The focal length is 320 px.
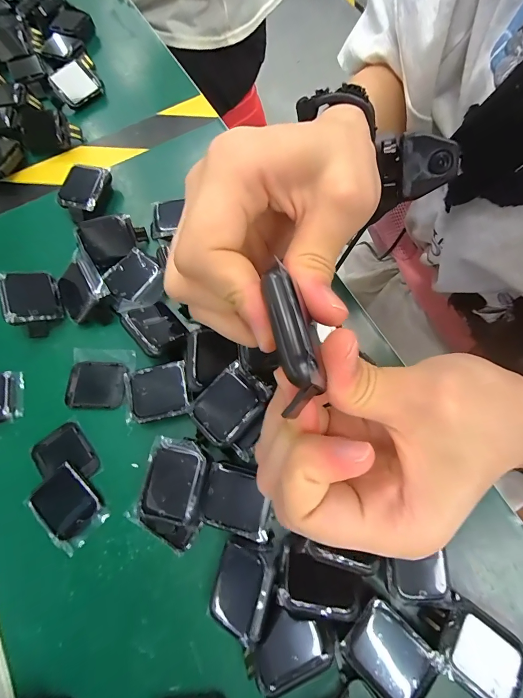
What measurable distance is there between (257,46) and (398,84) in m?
0.580

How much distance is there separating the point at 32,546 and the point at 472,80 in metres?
0.391

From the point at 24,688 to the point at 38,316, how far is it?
215 mm

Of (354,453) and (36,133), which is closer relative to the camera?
(354,453)

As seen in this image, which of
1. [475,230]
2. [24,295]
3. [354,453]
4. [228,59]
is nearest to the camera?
[354,453]

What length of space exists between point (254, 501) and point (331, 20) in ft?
6.813

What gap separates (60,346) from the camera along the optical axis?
249 mm

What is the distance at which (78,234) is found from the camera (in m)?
0.250

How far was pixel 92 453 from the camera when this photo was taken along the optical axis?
8.90 inches

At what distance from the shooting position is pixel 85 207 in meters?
0.266

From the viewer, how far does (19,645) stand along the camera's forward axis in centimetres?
20.0

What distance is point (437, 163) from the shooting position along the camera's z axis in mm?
159

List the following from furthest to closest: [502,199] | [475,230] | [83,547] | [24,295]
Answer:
[24,295]
[83,547]
[475,230]
[502,199]

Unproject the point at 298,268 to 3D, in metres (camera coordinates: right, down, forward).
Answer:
(0.015, -0.031, 0.121)

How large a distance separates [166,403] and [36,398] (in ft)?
0.328

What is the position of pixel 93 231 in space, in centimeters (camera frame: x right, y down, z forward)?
(-13.1, -9.3, 25.4)

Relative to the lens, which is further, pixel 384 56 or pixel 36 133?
pixel 36 133

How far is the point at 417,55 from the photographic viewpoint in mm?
190

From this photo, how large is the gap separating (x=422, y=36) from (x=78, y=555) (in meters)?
0.380

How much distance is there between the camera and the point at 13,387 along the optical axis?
241mm

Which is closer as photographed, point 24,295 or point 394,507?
point 394,507

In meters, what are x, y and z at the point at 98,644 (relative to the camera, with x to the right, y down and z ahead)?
(-0.091, 0.166, 0.199)

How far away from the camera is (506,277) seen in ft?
0.617
